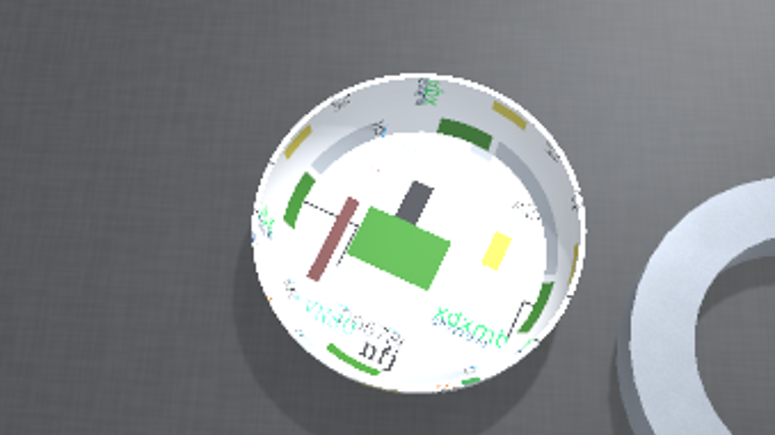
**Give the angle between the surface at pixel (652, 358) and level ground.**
0 deg

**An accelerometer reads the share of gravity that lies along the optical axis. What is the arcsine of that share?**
71 deg

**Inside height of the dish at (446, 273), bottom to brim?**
27 mm

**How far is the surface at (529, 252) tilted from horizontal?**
0 deg

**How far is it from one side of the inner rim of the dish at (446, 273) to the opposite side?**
102 mm

